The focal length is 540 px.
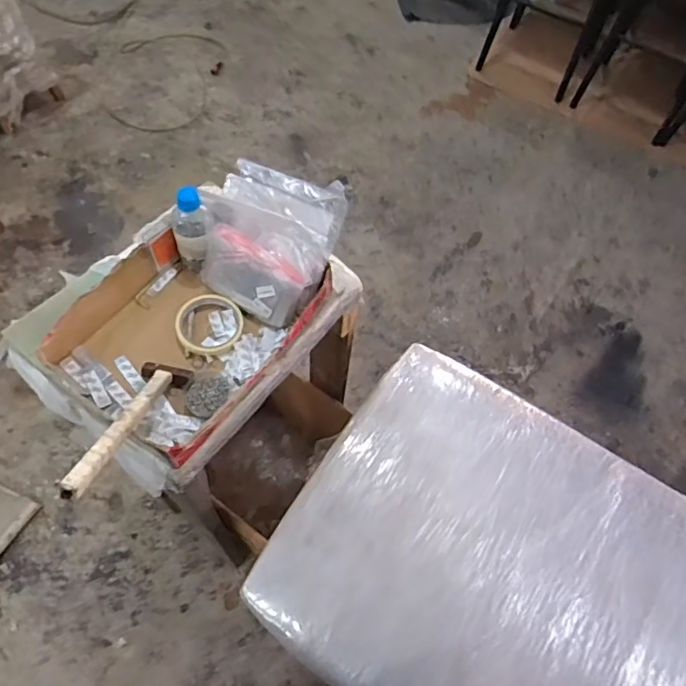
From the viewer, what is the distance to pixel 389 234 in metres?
1.987

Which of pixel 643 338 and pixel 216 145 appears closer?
pixel 643 338

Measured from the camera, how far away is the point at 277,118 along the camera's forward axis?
2.476 meters

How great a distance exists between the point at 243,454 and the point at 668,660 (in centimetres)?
96.7

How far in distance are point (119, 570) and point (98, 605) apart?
0.085 metres

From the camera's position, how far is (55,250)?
72.59 inches

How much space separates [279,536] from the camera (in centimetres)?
78.1

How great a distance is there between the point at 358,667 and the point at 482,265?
1.512 metres

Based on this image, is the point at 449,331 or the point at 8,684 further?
the point at 449,331

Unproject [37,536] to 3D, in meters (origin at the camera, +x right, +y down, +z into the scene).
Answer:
(-0.770, 0.489, 1.368)

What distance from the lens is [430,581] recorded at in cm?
73.8

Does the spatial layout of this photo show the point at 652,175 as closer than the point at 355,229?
No

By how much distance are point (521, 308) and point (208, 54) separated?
76.21 inches

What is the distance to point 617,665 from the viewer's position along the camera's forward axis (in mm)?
710

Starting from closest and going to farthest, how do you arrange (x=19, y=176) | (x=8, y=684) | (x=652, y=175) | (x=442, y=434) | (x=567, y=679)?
1. (x=567, y=679)
2. (x=442, y=434)
3. (x=8, y=684)
4. (x=19, y=176)
5. (x=652, y=175)

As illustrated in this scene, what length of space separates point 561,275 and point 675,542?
50.78 inches

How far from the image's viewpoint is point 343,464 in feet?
2.691

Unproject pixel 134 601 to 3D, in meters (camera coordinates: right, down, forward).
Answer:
(-0.506, 0.627, 1.313)

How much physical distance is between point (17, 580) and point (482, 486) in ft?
3.882

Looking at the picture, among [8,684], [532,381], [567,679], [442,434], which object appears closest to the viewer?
[567,679]

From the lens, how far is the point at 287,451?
1401mm

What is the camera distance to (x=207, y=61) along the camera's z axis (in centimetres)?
254.7

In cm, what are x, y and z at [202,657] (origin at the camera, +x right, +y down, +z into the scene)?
(-32.8, 73.2, 125.9)
